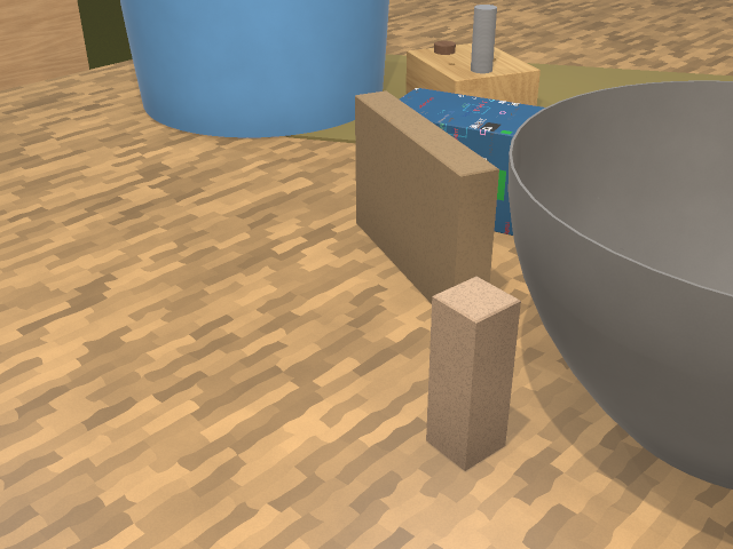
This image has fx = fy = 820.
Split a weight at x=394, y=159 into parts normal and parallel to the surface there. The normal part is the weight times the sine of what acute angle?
approximately 0 deg

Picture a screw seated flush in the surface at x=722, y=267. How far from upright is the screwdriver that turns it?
approximately 54 deg

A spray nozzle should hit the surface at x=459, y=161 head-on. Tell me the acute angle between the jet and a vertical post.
approximately 0 deg

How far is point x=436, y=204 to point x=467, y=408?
approximately 0.14 m

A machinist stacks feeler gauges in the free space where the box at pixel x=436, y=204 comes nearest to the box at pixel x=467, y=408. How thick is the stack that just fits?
approximately 0.08 m

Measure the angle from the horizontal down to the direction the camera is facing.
approximately 31 deg

